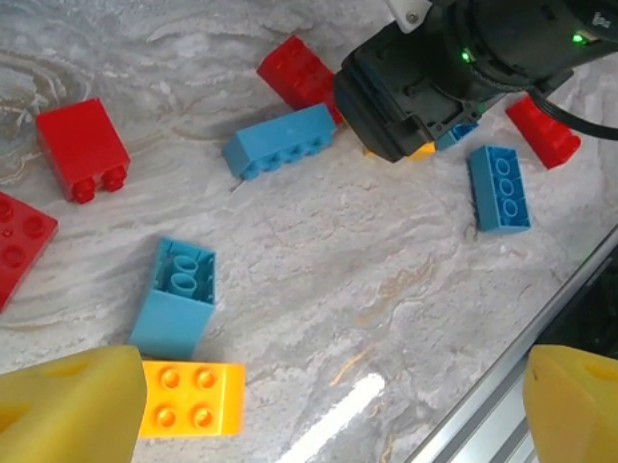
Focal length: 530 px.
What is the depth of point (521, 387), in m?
0.364
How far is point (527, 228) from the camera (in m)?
0.383
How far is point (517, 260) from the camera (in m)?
0.399
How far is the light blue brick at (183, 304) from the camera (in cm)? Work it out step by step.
Actual span: about 3.1 cm
Edges: (147, 293), (210, 313)
Span in pixels = sqrt((210 - 147)^2 + (313 - 293)^2) = 66 px
Distance = focal length * actual span / span in pixels = 530 * 3.1 / 66 = 24.9 cm
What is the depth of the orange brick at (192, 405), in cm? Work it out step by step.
Actual span: about 3.2 cm
Edges: (191, 437), (194, 361)
Span in pixels = sqrt((194 - 191)^2 + (437 - 361)^2) = 76 px
Distance = focal length * actual span / span in pixels = 530 * 3.2 / 76 = 22.3 cm
